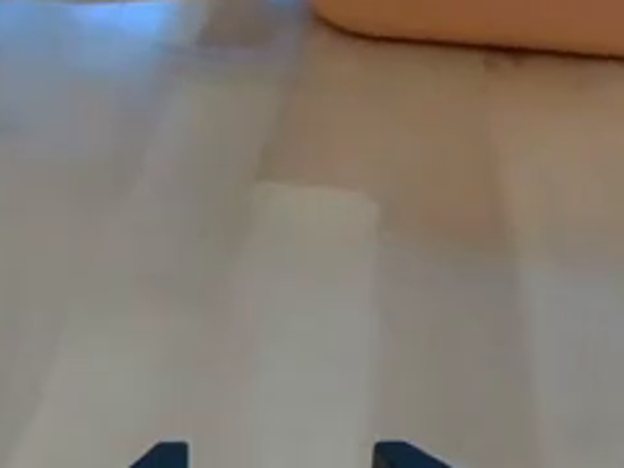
(1) which of the point at <360, 139> and the point at <391, 349> does the camera see from farther away
Solution: The point at <360, 139>
(2) Checking: how far is the point at <198, 58> from my camera right now? A rough figure will do.
Solution: 41 cm
(3) Quick one: depth of the point at <193, 133>? A rough figure will do.
Solution: 36 cm
